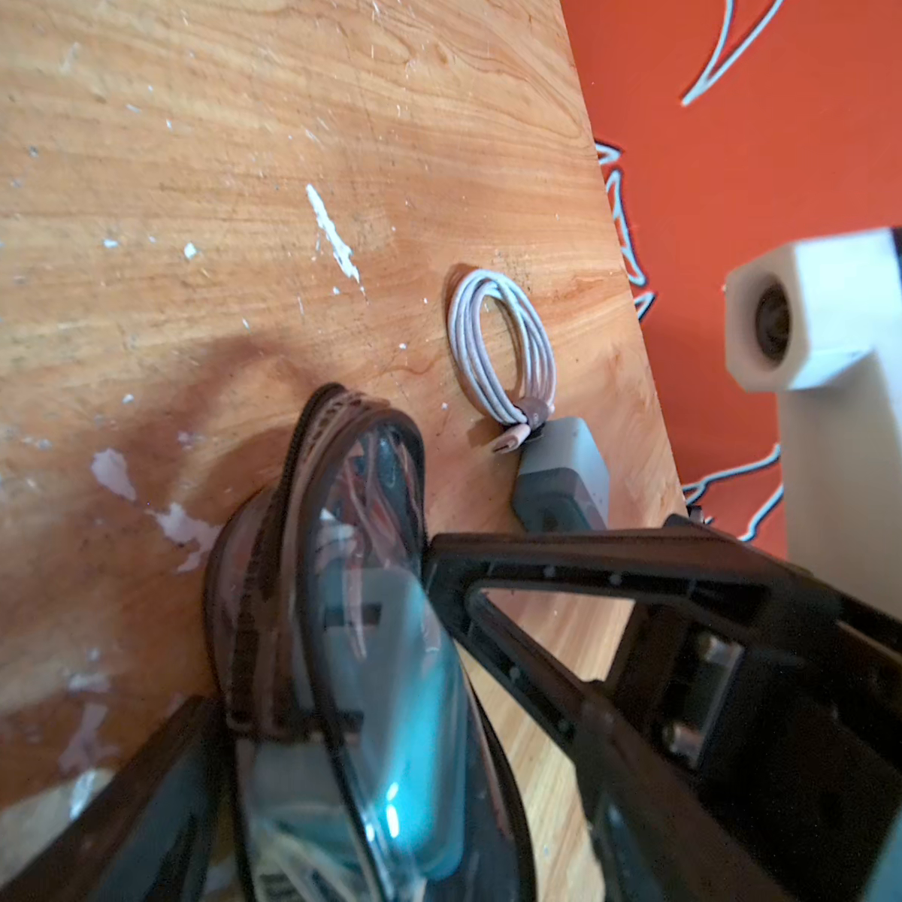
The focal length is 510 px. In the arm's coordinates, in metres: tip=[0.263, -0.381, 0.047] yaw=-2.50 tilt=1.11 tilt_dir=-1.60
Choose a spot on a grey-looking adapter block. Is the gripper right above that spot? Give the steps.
Grey-looking adapter block: pixel (560, 493)
Where the gripper would land: (292, 705)
Offset right in the picture ≈ 0.109 m
Offset up in the picture ≈ 0.059 m
Picture right, in the arm's axes = (cos(yaw), sin(yaw)) = (cos(-2.50), sin(-2.50)) = (-0.801, -0.598)
Picture up, in the arm's axes = (-sin(yaw), cos(yaw)) = (0.598, -0.801)
Move = offset right × picture right + offset up × picture up = 0.109 × (-0.801, -0.598) + 0.059 × (0.598, -0.801) = (-0.052, -0.112) m
Target = tip + move = (0.263, -0.381) + (-0.052, -0.112) = (0.211, -0.493) m
Length of the move = √((-0.052)² + (-0.112)²) = 0.123 m
Lined up (within 0.02 m)? 0.123 ≥ 0.02, so no
